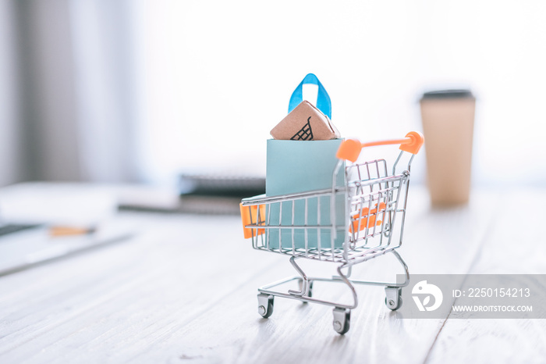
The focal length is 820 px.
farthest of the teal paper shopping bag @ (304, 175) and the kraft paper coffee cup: kraft paper coffee cup
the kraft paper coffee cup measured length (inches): 5
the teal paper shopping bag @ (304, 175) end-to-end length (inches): 4
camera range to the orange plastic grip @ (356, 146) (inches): 16
